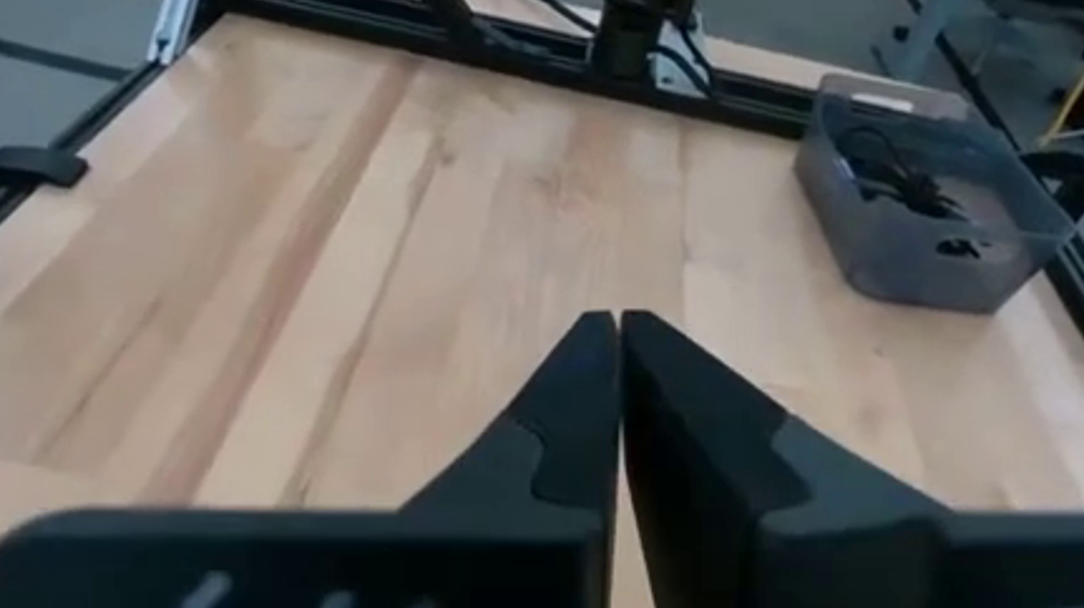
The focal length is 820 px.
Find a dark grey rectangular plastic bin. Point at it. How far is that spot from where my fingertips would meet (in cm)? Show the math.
Where the fingertips would meet: at (611, 340), depth ≈ 10.9 cm
Dark grey rectangular plastic bin: at (901, 124), depth ≈ 68.0 cm
Ahead = object depth - fingertip depth = 68.0 - 10.9 = 57.1 cm
Right of the fingertips ≈ 29.8 cm
Down from the fingertips ≈ -8.3 cm
Distance = sqrt(ahead^2 + right^2 + down^2) = sqrt(57.1^2 + 29.8^2 + (-8.3)^2) = 64.9 cm
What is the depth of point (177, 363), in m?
0.417
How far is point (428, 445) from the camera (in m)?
0.406
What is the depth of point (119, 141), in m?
0.547
